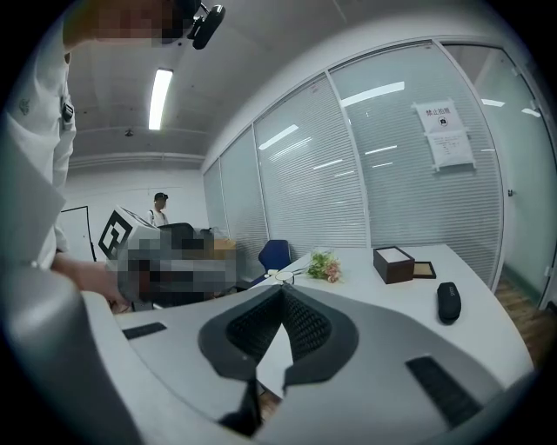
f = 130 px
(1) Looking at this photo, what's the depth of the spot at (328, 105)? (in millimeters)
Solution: I'd estimate 902 millimeters.
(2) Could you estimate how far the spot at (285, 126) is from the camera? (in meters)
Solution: Its depth is about 1.236 meters.
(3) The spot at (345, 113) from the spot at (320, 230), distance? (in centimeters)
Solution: roughly 103.0 centimeters
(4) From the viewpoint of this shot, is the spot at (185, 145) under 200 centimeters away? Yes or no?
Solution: no
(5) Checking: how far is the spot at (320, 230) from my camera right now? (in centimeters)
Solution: Roughly 114.7 centimeters.
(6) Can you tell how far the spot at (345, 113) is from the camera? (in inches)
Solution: Its depth is about 32.9 inches.
